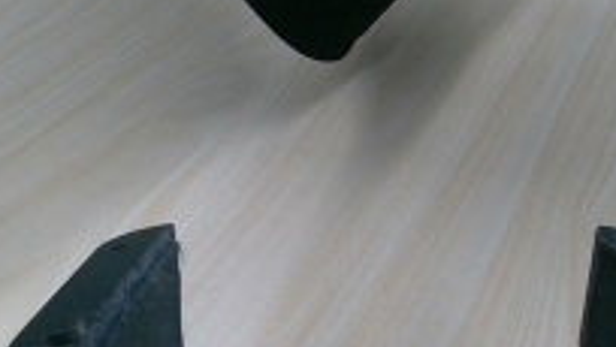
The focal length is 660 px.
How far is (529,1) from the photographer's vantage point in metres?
0.372

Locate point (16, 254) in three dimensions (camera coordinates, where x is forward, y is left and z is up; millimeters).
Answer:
(225, 100, -28)

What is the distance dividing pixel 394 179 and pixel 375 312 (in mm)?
65

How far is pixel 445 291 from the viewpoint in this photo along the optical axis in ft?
0.723

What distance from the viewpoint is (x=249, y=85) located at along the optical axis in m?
0.302

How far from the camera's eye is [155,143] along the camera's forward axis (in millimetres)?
270

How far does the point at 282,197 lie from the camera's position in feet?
0.823

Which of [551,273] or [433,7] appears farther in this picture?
[433,7]

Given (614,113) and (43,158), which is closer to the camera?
(43,158)

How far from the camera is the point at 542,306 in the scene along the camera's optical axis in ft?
0.711

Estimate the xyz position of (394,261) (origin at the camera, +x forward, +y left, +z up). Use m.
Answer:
(0.229, -0.031, -0.031)

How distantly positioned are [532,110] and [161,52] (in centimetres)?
17.5

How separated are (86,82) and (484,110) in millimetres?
179

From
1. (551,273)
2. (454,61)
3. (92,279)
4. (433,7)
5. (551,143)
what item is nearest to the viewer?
(92,279)

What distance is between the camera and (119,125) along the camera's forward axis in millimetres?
278

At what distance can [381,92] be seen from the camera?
0.303 m

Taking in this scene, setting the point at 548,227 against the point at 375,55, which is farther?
the point at 375,55

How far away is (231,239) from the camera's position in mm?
234

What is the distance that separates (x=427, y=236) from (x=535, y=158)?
2.74 inches

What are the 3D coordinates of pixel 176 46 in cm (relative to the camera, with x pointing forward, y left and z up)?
(32.2, 6.3, 6.0)

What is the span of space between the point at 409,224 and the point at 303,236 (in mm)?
40

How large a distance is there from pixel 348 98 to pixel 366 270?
0.099 m

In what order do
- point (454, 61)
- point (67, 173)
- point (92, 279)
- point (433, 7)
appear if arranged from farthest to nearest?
point (433, 7)
point (454, 61)
point (67, 173)
point (92, 279)
